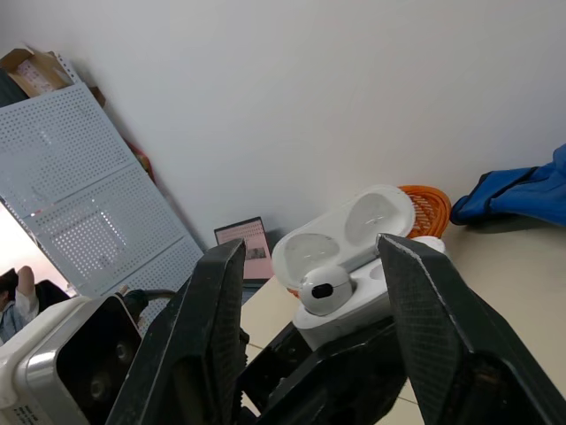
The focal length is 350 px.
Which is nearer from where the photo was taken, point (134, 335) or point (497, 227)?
point (134, 335)

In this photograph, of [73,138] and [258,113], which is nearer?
[258,113]

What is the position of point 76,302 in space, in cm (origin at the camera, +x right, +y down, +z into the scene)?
(-7.8, 3.3, 12.8)

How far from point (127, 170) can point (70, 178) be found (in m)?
0.188

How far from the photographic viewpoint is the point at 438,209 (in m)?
0.522

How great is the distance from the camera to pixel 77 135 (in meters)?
1.191

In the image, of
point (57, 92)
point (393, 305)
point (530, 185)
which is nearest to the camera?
point (393, 305)

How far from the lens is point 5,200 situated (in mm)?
1085

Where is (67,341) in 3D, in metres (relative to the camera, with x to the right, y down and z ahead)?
(-0.068, 0.039, 0.107)

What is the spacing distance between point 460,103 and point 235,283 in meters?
0.557

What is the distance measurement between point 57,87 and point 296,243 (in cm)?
141.8

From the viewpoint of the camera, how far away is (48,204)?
1.141 metres

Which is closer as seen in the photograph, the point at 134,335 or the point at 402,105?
the point at 134,335

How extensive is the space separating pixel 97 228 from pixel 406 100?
1.107 m

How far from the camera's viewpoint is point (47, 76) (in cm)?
118.8

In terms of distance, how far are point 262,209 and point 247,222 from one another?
7.4 centimetres

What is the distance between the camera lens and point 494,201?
1.516 ft

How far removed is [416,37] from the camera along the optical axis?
518mm

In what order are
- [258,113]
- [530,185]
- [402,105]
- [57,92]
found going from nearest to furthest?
1. [530,185]
2. [402,105]
3. [258,113]
4. [57,92]

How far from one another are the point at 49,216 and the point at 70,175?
0.152m

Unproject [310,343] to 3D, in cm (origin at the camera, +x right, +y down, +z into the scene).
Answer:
(0.8, 4.0, 10.8)

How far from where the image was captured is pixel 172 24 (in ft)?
2.735

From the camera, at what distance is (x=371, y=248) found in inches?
4.64
